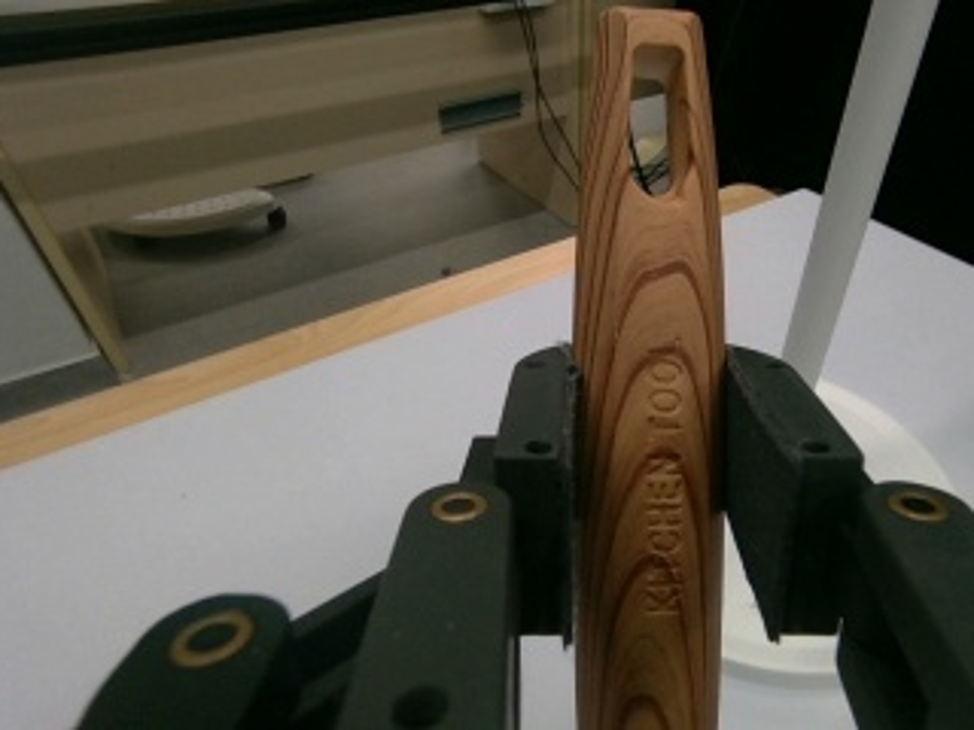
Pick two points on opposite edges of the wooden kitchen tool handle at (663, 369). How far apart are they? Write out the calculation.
True size ≈ 2.1 cm
Edge pixels: (579, 369), (722, 369)
Apparent size = 722 − 579 = 143 px
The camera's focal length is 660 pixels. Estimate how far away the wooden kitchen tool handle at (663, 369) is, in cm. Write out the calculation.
Depth = focal length × true size ÷ apparent size = 660 × 2.1 ÷ 143 = 9.7 cm
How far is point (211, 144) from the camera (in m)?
1.336
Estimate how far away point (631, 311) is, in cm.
9.6
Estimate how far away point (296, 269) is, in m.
1.802
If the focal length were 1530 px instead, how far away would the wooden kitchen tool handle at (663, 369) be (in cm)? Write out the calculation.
Depth = focal length × true size ÷ apparent size = 1530 × 2.1 ÷ 143 = 22.5 cm
